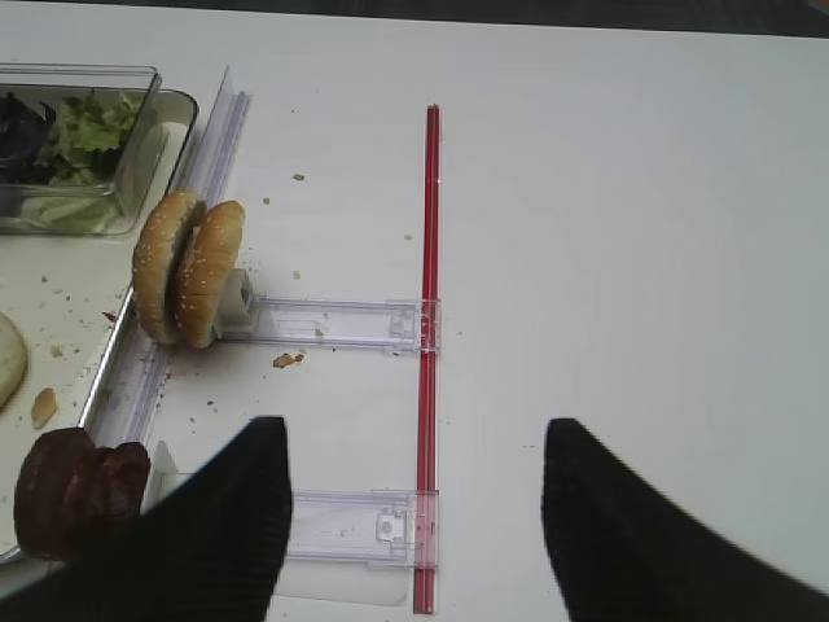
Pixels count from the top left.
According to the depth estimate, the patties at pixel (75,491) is 0.28m from the camera.
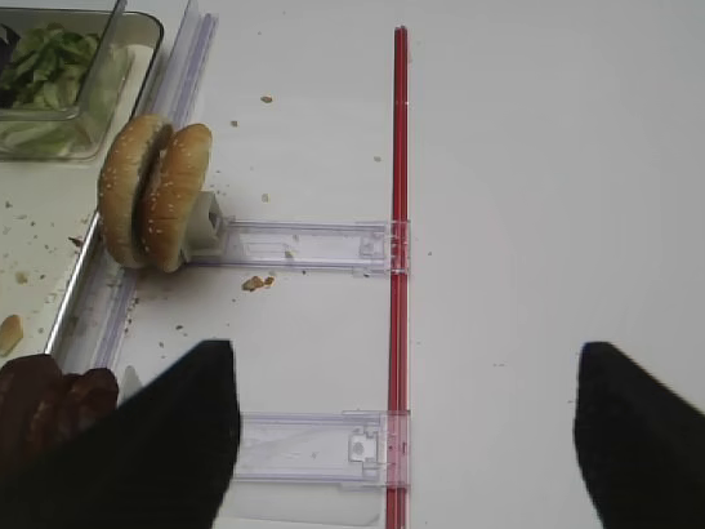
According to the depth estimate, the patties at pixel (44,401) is 0.28m from the camera.
